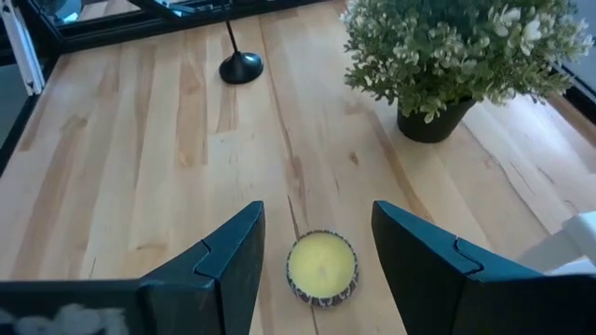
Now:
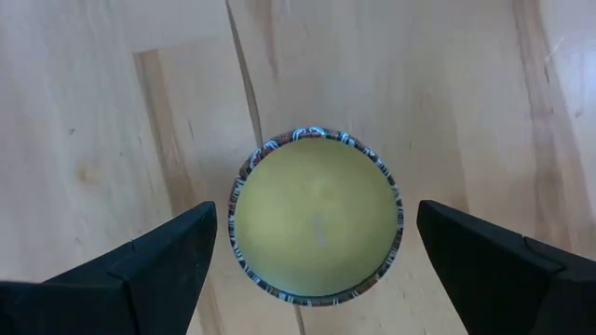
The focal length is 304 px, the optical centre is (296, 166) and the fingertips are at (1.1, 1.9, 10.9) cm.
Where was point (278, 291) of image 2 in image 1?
[310, 297]
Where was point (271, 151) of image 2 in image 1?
[303, 237]
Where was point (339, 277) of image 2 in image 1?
[334, 289]
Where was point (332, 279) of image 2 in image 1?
[332, 290]
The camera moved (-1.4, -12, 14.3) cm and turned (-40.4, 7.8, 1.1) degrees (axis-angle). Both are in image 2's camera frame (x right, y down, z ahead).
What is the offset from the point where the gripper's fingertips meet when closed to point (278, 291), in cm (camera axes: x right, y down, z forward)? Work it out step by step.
Match in image 1: (310, 297)
Lens distortion: small
With the camera's turn undone = (310, 297) rotated by (40.4, -7.8, -1.1) degrees = (267, 72)
Disparity in y = 72 - 291 = -219 px
Pixels from centre = 72 - 166 = -94 px
Depth = (focal length · move down - pixels from centre · move ahead) / disparity = (304 · (-12) - (-94) · 14.3) / (-219) = (-3648 - (-1344.2)) / (-219) = -2303.8 / (-219) = 10.5 cm
Right of the camera = (x - centre x) · depth / focal length = (278 - 296) · 10.5 / 304 = -0.6 cm
Down from the camera = (y - centre y) · depth / focal length = (291 - 166) · 10.5 / 304 = 4.3 cm
Offset = (right, down, depth) - fingertips = (-0.6, 4.3, 10.5) - (1.1, 1.9, 10.9) = (-1.7, 2.4, -0.4) cm
Between the fingers? no
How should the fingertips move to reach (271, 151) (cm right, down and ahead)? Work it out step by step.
Match in image 1: (303, 237)
Lens distortion: small
With the camera's turn undone = (303, 237) rotated by (40.4, -7.8, -1.1) degrees = (257, 9)
Disparity in y = 9 - 151 = -142 px
Pixels from centre = 9 - 166 = -157 px
Depth = (focal length · move down - pixels from centre · move ahead) / disparity = (304 · (-12) - (-157) · 14.3) / (-142) = (-3648 - (-2245.1)) / (-142) = -1402.9 / (-142) = 9.9 cm
Right of the camera = (x - centre x) · depth / focal length = (271 - 296) · 9.9 / 304 = -0.8 cm
Down from the camera = (y - centre y) · depth / focal length = (151 - 166) · 9.9 / 304 = -0.5 cm
Offset = (right, down, depth) - fingertips = (-0.8, -0.5, 9.9) - (1.1, 1.9, 10.9) = (-1.9, -2.4, -1.0) cm
Between the fingers? no
